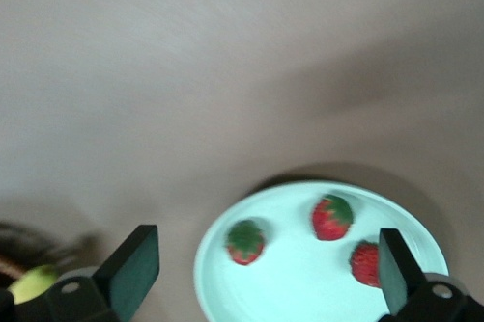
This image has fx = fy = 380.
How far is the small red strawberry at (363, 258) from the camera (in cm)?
27.4
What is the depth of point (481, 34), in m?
0.244
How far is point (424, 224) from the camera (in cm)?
29.5
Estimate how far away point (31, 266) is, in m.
0.347
